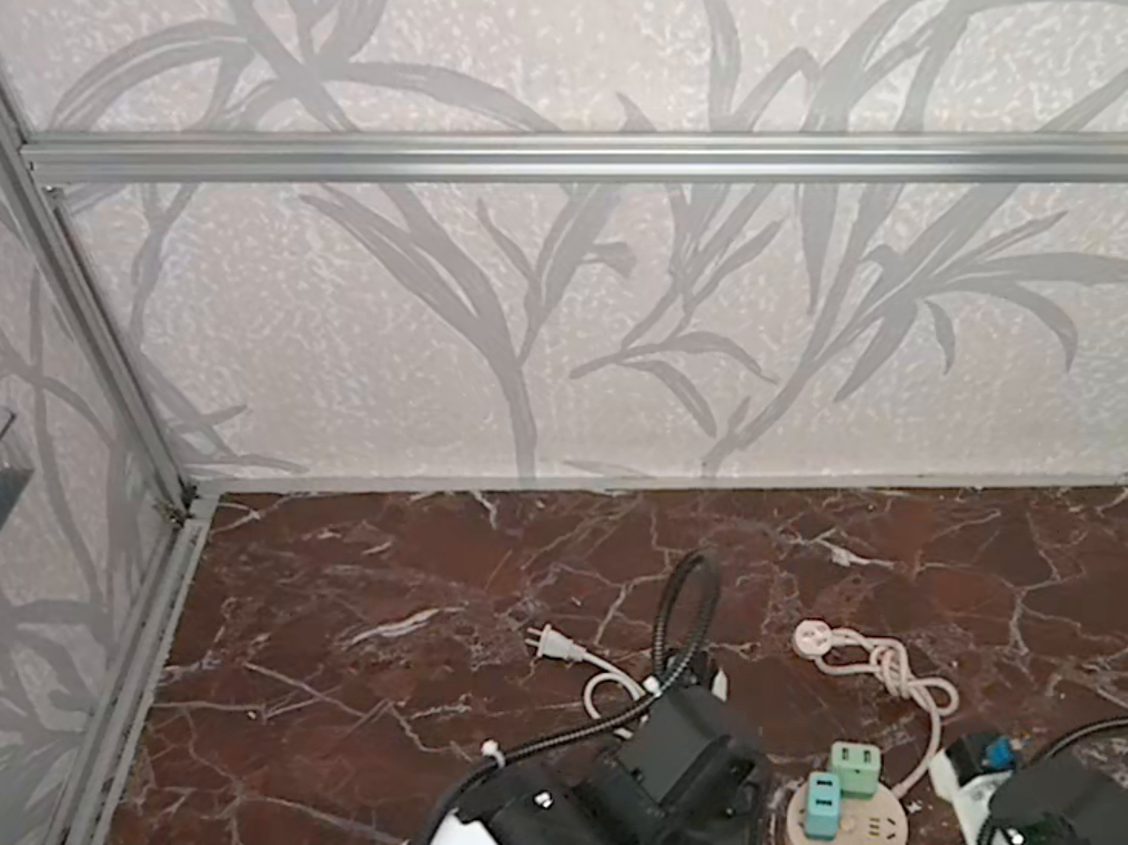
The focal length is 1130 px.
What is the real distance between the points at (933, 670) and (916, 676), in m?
0.036
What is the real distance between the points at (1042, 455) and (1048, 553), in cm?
14.3
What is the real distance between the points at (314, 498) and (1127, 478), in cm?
91.0
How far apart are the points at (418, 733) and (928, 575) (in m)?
0.536
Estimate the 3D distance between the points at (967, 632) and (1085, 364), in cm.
31.3
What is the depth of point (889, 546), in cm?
119.9
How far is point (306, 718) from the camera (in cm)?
105.7
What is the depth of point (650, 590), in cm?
115.7
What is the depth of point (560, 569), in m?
1.170
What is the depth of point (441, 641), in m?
1.113
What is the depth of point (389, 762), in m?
1.020
